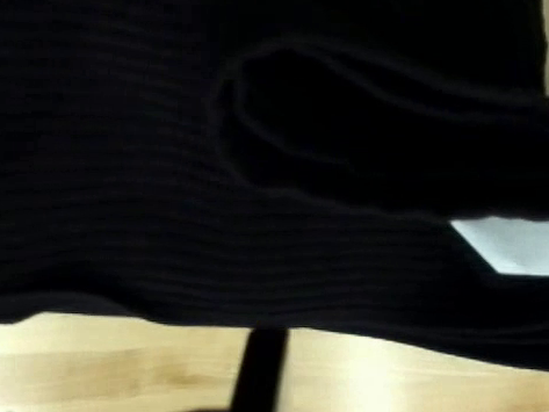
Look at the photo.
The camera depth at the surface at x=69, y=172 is 0.296 m.
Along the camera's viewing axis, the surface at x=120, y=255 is 0.320 m out.
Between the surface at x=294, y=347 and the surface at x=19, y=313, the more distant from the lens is the surface at x=294, y=347.
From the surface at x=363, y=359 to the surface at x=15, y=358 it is 0.147 m.
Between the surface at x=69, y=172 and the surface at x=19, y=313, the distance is 0.052 m.
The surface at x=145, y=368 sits 0.367 m from the camera.
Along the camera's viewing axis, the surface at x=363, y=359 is 0.383 m out.
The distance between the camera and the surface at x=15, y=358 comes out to 0.353 m.
